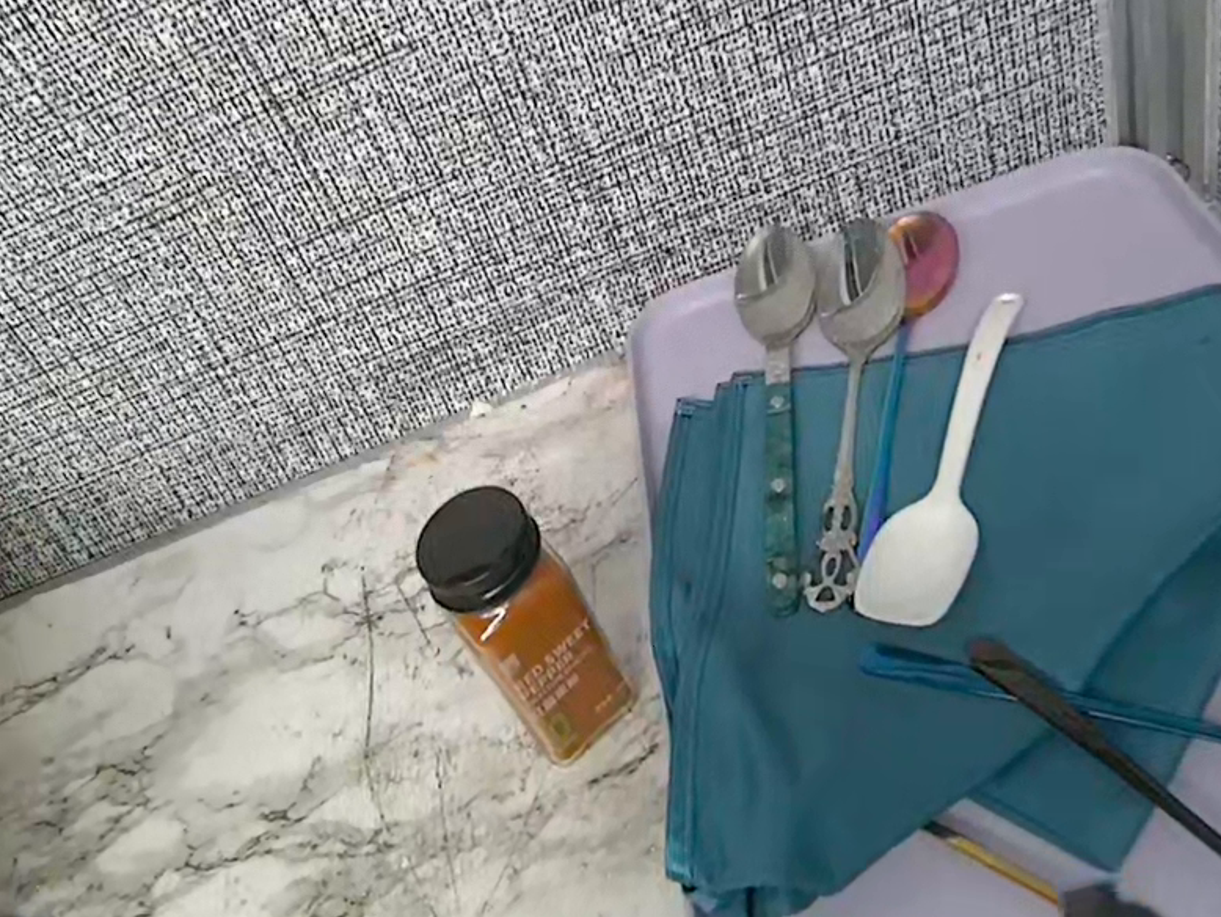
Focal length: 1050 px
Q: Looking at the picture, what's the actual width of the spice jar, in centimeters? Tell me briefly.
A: 4.2 centimeters or so.
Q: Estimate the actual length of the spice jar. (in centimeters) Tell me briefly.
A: close to 10.8 centimeters
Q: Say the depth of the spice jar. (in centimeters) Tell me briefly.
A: 36.4 centimeters or so.
